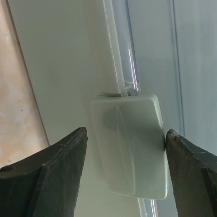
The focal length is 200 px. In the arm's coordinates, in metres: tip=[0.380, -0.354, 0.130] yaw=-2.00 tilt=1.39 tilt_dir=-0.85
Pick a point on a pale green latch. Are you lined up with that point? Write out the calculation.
Pale green latch: at (129, 144)
Spot straight below the gripper: (125, 134)
Gap right in the image: about 0.009 m
Gap up in the image: about -0.007 m
Image right, in the arm's axes = (cos(yaw), sin(yaw)) = (cos(-2.00), sin(-2.00)) = (-0.416, -0.909)
Image up, in the arm's axes = (-sin(yaw), cos(yaw)) = (0.909, -0.416)
Move = gap right * image right + gap up * image up = 0.009 * (-0.416, -0.909) + (-0.007) * (0.909, -0.416) = (-0.010, -0.005) m
Target = tip + move = (0.380, -0.354) + (-0.010, -0.005) = (0.370, -0.359) m
Distance to move = sqrt((-0.010)^2 + (-0.005)^2) = 0.011 m
Lined up (within 0.02 m)? 0.011 < 0.02, so yes
